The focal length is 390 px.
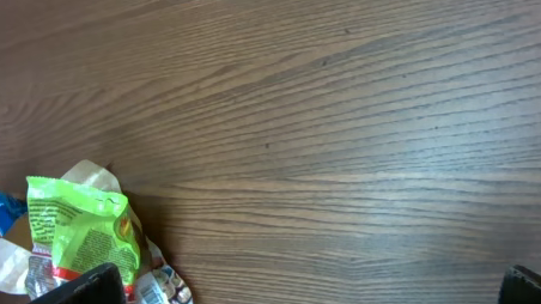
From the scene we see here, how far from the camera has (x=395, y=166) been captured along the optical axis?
0.325m

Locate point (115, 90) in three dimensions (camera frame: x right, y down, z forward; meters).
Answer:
(-0.185, -0.075, 0.485)

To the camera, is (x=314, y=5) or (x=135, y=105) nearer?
(x=314, y=5)

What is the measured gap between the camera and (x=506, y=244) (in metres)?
0.282

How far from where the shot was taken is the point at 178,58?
0.443m

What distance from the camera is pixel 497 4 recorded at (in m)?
0.294

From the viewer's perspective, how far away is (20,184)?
0.554 m

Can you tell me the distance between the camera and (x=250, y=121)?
0.394m

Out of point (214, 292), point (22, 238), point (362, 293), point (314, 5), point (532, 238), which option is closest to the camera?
point (532, 238)

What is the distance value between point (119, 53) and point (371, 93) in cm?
31.8

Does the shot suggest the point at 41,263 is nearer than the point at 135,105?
Yes

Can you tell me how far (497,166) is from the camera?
0.944 ft

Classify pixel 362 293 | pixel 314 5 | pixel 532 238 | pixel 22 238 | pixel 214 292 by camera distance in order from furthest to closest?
pixel 22 238 → pixel 214 292 → pixel 314 5 → pixel 362 293 → pixel 532 238

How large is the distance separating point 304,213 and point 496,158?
0.559 feet

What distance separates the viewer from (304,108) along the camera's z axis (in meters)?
0.368

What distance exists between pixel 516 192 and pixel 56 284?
0.394 metres

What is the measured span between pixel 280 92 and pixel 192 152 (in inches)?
4.67

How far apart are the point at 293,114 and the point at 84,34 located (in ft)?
1.049

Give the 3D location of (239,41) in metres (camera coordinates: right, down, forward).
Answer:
(-0.031, -0.116, 0.407)

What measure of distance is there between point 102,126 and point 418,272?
39.3 centimetres

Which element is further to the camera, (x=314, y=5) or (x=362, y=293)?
(x=314, y=5)

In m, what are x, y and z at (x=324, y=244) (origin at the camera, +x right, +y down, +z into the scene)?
(0.050, 0.084, 0.350)

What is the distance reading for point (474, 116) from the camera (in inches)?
11.72
